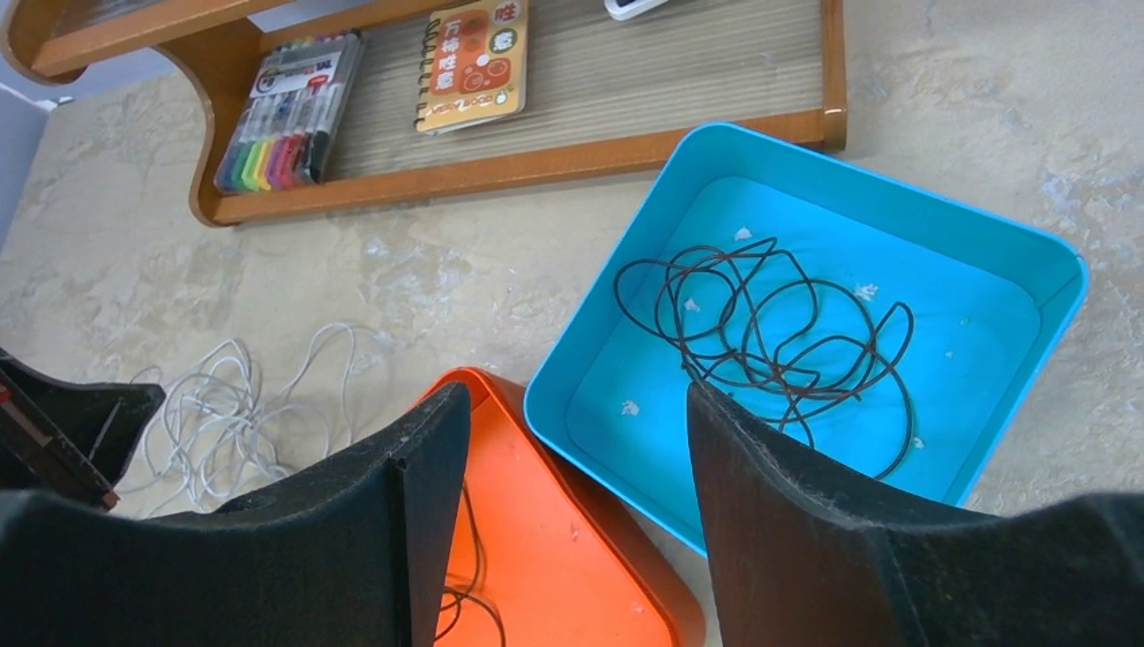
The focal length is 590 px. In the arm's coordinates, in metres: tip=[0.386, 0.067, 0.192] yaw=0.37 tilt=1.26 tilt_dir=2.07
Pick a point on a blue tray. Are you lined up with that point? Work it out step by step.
Blue tray: pixel (986, 276)
Spot straight below the gripper: (709, 468)
Error right in the image ≈ 0.142 m
Error up in the image ≈ 0.083 m
Image right, in the arm's axes = (cos(yaw), sin(yaw)) = (cos(0.37), sin(0.37)) = (0.932, 0.362)
Image up, in the arm's axes = (-sin(yaw), cos(yaw)) = (-0.362, 0.932)
Move = error right × image right + error up × image up = 0.142 × (0.932, 0.362) + 0.083 × (-0.362, 0.932) = (0.102, 0.129) m
Target = tip + move = (0.386, 0.067) + (0.102, 0.129) = (0.488, 0.196) m
Length of the move = √(0.102² + 0.129²) = 0.164 m
Lined up (within 0.02 m)? 0.164 ≥ 0.02, so no
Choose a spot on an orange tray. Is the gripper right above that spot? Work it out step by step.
Orange tray: pixel (582, 585)
Spot straight below the gripper: (709, 468)
Error right in the image ≈ -0.073 m
Error up in the image ≈ -0.059 m
Image right, in the arm's axes = (cos(yaw), sin(yaw)) = (cos(0.37), sin(0.37)) = (0.932, 0.362)
Image up, in the arm's axes = (-sin(yaw), cos(yaw)) = (-0.362, 0.932)
Move = error right × image right + error up × image up = -0.073 × (0.932, 0.362) + (-0.059) × (-0.362, 0.932) = (-0.047, -0.081) m
Target = tip + move = (0.386, 0.067) + (-0.047, -0.081) = (0.339, -0.014) m
Length of the move = √((-0.047)² + (-0.081)²) = 0.094 m
Lined up (within 0.02 m)? 0.094 ≥ 0.02, so no
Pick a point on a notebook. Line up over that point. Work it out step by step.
Notebook: pixel (474, 50)
Spot straight below the gripper: (709, 468)
Error right in the image ≈ -0.135 m
Error up in the image ≈ 0.293 m
Image right, in the arm's axes = (cos(yaw), sin(yaw)) = (cos(0.37), sin(0.37)) = (0.932, 0.362)
Image up, in the arm's axes = (-sin(yaw), cos(yaw)) = (-0.362, 0.932)
Move = error right × image right + error up × image up = -0.135 × (0.932, 0.362) + 0.293 × (-0.362, 0.932) = (-0.232, 0.224) m
Target = tip + move = (0.386, 0.067) + (-0.232, 0.224) = (0.154, 0.291) m
Length of the move = √((-0.232)² + 0.224²) = 0.322 m
Lined up already (within 0.02 m)? 0.322 ≥ 0.02, so no
